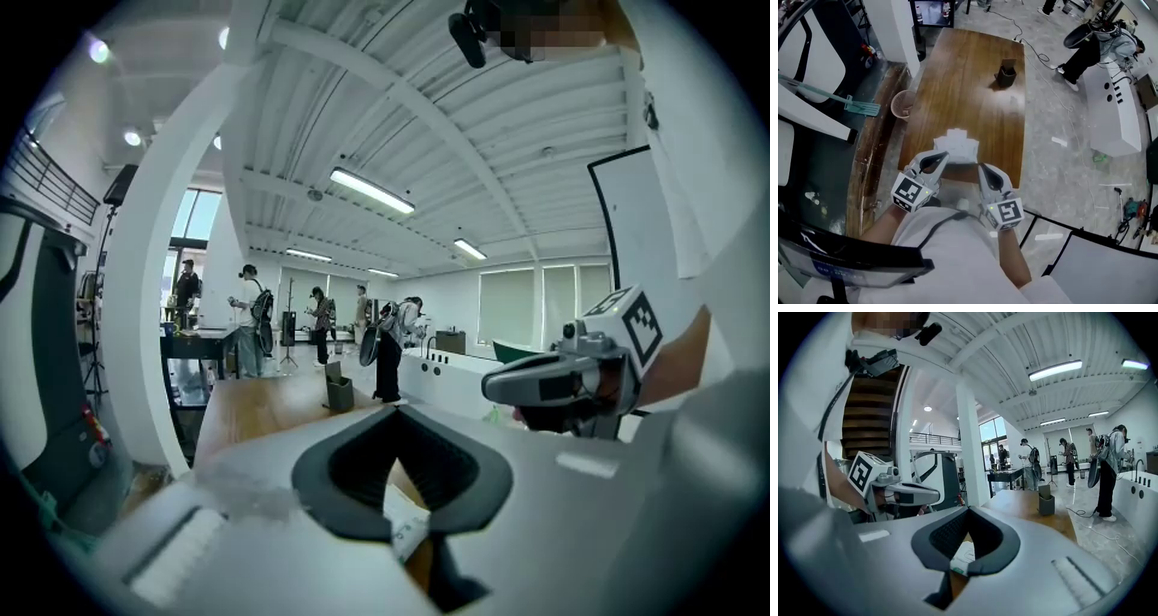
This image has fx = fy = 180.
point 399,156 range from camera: 1.71 meters
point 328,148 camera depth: 1.60 meters
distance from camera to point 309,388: 0.75 meters
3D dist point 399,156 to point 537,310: 4.22 meters
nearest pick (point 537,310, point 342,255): point 537,310
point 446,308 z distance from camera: 5.04 meters
